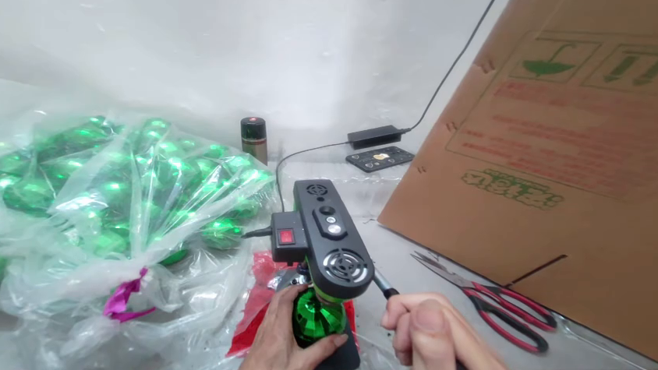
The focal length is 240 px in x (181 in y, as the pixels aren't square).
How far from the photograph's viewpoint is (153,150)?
411mm

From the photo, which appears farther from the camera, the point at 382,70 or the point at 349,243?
the point at 382,70

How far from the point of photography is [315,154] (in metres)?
0.567

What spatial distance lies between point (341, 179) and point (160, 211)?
32.4cm

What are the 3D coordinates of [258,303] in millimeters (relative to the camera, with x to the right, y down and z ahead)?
(-104, 228, 362)

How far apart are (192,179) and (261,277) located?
245 mm

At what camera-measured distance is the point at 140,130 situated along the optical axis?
0.450 meters

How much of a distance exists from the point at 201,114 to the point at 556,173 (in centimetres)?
72.7

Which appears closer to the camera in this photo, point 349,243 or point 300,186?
point 349,243

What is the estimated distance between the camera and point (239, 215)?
36.3 centimetres

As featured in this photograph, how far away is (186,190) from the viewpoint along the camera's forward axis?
14.91 inches

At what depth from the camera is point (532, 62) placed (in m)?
0.279

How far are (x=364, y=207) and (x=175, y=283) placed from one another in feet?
1.318

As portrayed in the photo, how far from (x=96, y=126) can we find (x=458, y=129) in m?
0.697

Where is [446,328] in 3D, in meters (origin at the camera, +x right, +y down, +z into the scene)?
(0.062, 0.102, 0.151)

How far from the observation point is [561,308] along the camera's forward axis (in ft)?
1.524

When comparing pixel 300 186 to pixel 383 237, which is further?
pixel 383 237

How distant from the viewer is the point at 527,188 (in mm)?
366

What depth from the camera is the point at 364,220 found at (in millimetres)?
571

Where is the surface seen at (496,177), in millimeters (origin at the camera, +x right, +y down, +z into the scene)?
(230, -16, 376)

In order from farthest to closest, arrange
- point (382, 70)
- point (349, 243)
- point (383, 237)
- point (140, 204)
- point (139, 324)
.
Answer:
point (382, 70) → point (383, 237) → point (140, 204) → point (139, 324) → point (349, 243)

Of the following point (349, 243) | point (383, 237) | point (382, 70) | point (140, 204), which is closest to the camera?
point (349, 243)

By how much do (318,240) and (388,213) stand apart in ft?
1.052
